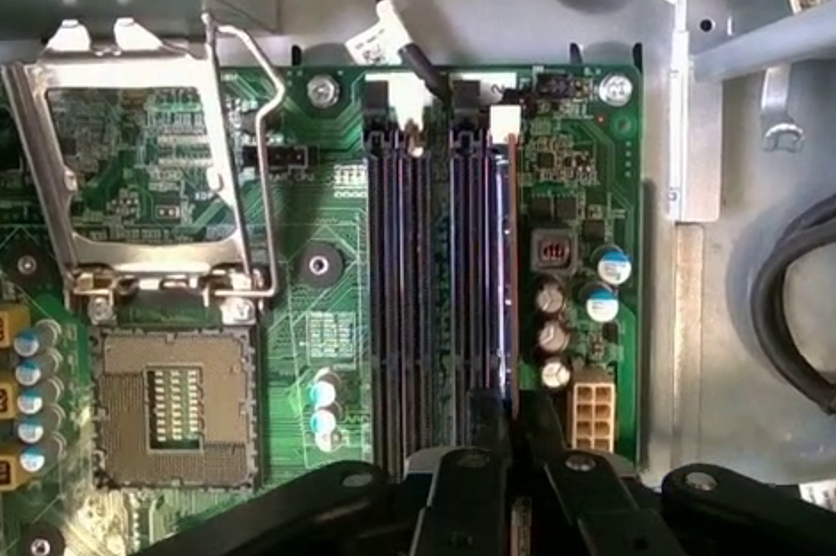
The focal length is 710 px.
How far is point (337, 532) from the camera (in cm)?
9.5
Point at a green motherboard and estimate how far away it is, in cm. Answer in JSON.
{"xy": [322, 274], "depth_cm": 17.7}
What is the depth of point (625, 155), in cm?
17.5
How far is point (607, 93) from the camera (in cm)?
17.1
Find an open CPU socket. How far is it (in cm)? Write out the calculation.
Pixel: (169, 407)
Edge pixels: (100, 409), (253, 409)
Apparent span = 253 - 100 = 153 px
Actual span ≈ 4.0 cm
Depth = focal length · actual span / apparent span = 710 · 4.0 / 153 = 18.6 cm
